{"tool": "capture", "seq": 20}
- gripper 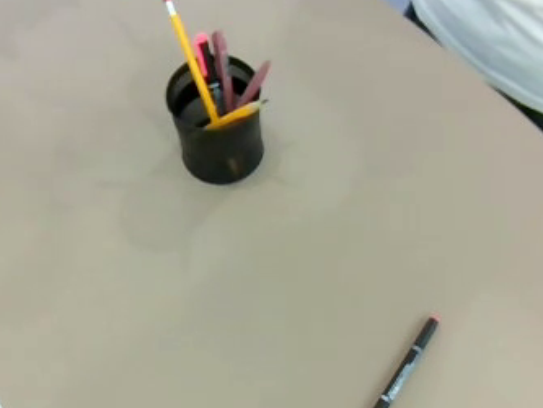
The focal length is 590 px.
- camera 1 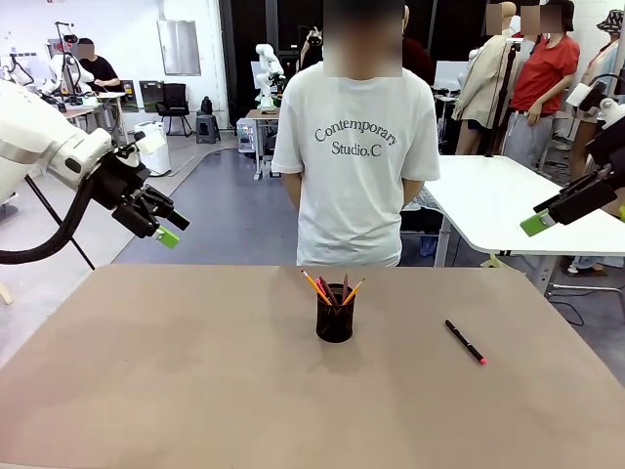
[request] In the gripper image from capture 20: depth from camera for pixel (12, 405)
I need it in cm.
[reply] 48.2 centimeters
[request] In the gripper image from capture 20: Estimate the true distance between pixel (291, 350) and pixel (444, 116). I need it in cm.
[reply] 29.5 centimeters
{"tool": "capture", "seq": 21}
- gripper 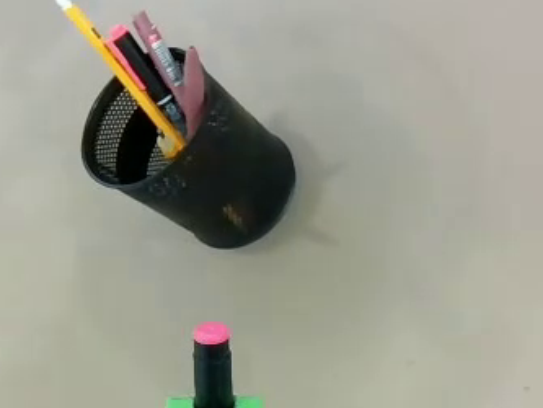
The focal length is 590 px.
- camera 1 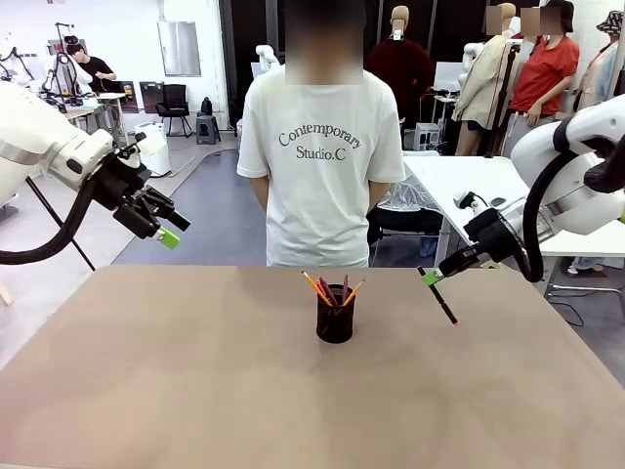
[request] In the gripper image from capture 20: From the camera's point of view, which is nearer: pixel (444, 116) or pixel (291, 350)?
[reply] pixel (291, 350)
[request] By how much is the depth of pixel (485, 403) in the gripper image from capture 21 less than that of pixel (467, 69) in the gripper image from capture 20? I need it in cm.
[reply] 37.8 centimeters
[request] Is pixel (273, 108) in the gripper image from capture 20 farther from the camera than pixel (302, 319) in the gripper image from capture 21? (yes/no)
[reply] yes
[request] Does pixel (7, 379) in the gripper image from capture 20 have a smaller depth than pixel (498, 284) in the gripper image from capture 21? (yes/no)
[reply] no
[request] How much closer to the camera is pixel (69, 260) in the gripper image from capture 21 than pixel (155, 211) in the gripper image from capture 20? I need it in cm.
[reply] 13.7 centimeters
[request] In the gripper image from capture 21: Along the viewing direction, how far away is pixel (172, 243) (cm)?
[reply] 38.9 centimeters
